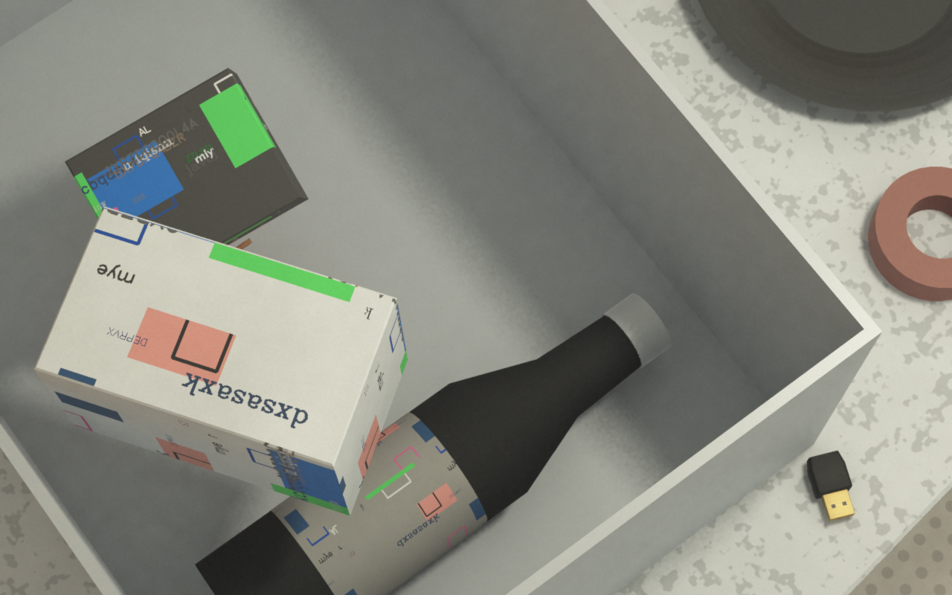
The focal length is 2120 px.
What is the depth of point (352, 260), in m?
1.012
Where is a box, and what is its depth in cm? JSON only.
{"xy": [193, 165], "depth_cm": 89.6}
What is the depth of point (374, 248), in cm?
101.4
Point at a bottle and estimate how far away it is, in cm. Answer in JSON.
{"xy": [439, 470], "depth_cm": 91.7}
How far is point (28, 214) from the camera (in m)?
1.018
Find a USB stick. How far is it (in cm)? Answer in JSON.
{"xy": [831, 484], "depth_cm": 97.1}
